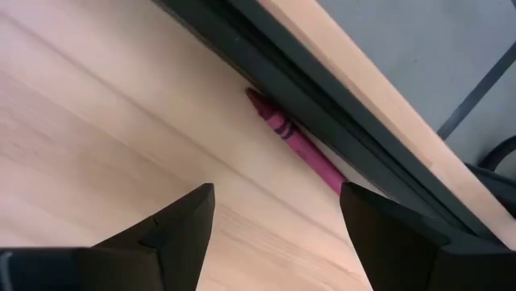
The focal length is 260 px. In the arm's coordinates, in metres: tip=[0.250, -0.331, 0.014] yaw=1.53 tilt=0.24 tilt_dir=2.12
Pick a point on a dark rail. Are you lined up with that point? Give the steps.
Dark rail: at (266, 60)
Going straight down, the gripper lands at: (271, 178)
Offset right in the image ~ -0.008 m
Offset up in the image ~ 0.052 m
Image right, in the arm's axes = (cos(yaw), sin(yaw)) = (cos(1.53), sin(1.53)) = (0.041, 0.999)
Image up, in the arm's axes = (-sin(yaw), cos(yaw)) = (-0.999, 0.041)
Move = offset right * image right + offset up * image up = -0.008 * (0.041, 0.999) + 0.052 * (-0.999, 0.041) = (-0.052, -0.006) m
New position = tip + move = (0.250, -0.331) + (-0.052, -0.006) = (0.198, -0.337) m
Distance to move = sqrt((-0.052)**2 + (-0.006)**2) = 0.052 m
Lined up (within 0.02 m)? 0.052 >= 0.02, so no
